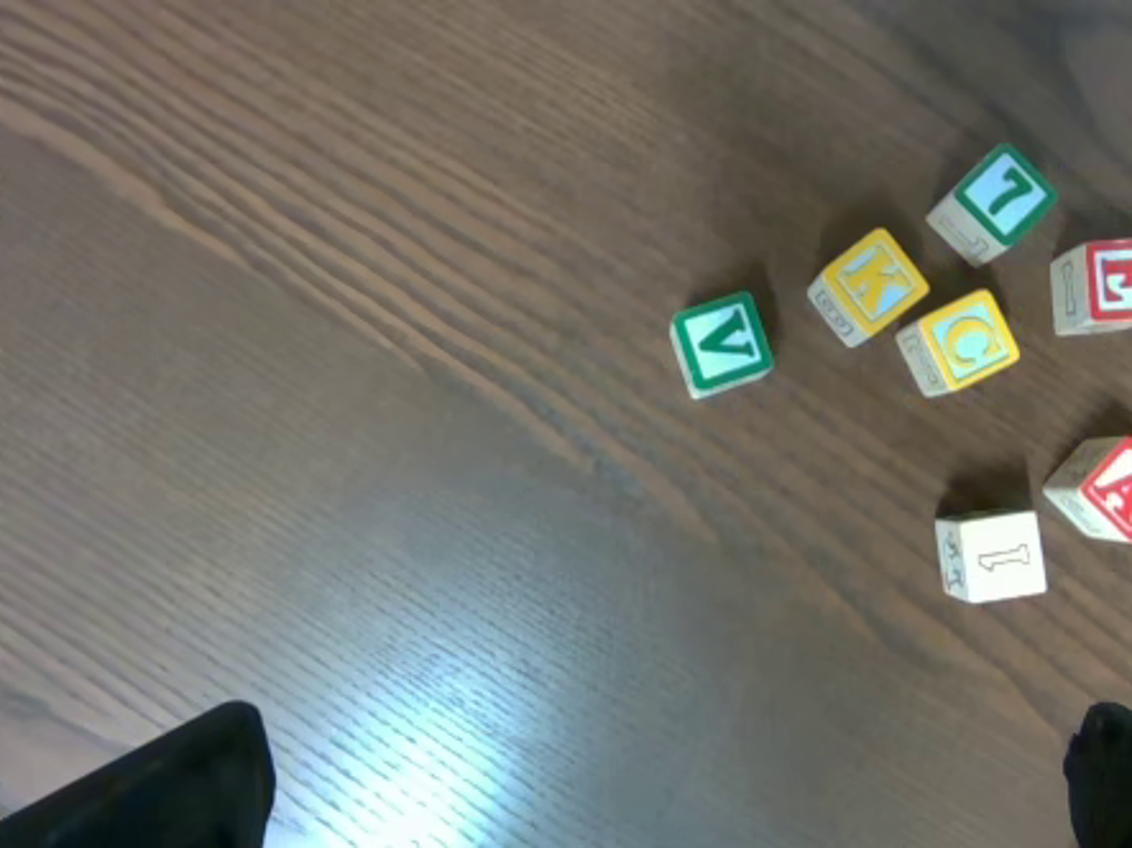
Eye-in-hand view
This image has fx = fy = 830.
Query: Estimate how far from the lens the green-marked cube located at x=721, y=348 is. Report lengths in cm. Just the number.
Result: 30.2
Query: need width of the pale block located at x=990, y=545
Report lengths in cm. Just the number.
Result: 3.5
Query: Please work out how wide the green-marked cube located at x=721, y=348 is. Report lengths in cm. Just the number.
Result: 3.3
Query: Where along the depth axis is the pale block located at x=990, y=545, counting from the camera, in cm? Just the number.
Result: 30.3
